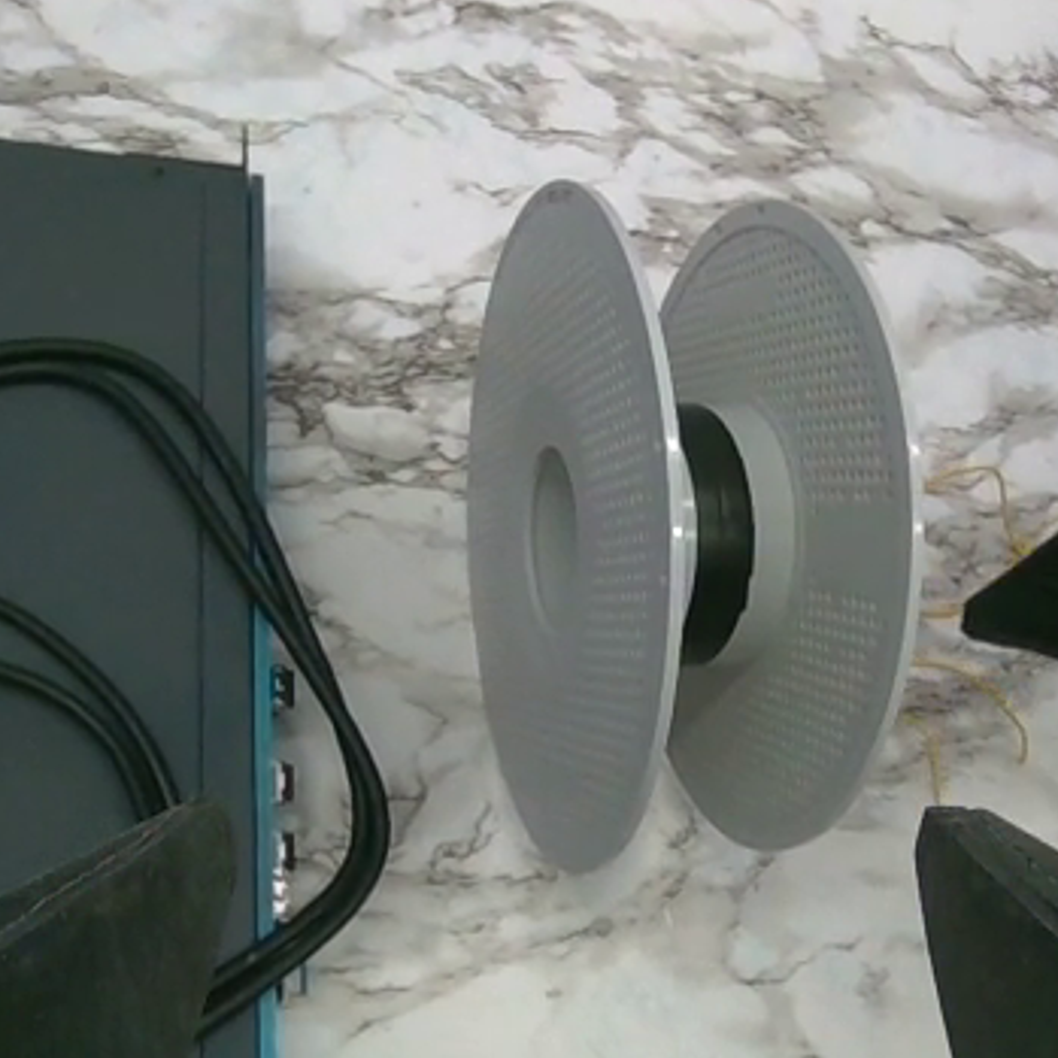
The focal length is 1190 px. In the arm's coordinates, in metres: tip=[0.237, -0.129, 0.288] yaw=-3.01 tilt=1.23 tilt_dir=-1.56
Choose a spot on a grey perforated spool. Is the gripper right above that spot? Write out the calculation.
Grey perforated spool: pixel (777, 341)
Going straight down, the gripper lands at: (338, 1006)
Gap right in the picture ~ 0.093 m
Gap up in the picture ~ 0.176 m
Picture right, in the arm's axes = (cos(yaw), sin(yaw)) = (cos(-3.01), sin(-3.01)) = (-0.991, -0.131)
Picture up, in the arm's axes = (-sin(yaw), cos(yaw)) = (0.131, -0.991)
Move = gap right * picture right + gap up * picture up = 0.093 * (-0.991, -0.131) + 0.176 * (0.131, -0.991) = (-0.069, -0.187) m
Goal = tip + move = (0.237, -0.129) + (-0.069, -0.187) = (0.168, -0.316) m
Distance to move = sqrt((-0.069)**2 + (-0.187)**2) = 0.199 m
Lined up (within 0.02 m)? 0.199 >= 0.02, so no
